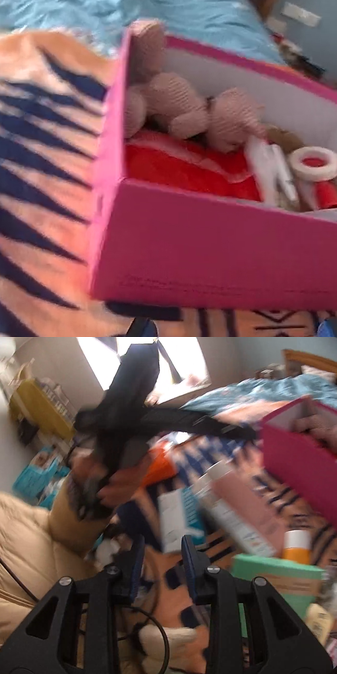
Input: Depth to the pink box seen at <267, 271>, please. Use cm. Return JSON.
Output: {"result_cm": 23.2}
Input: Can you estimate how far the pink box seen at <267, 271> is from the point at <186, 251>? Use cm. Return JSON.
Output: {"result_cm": 6.2}
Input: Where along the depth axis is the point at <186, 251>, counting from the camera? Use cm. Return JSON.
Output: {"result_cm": 21.2}
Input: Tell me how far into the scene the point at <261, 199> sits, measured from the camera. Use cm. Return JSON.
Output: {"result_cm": 33.3}
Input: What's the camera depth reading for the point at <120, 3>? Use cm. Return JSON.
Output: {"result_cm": 112.5}
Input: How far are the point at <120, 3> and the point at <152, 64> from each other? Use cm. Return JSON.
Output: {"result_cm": 89.5}
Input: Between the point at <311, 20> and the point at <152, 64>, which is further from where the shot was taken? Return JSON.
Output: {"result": "point at <311, 20>"}
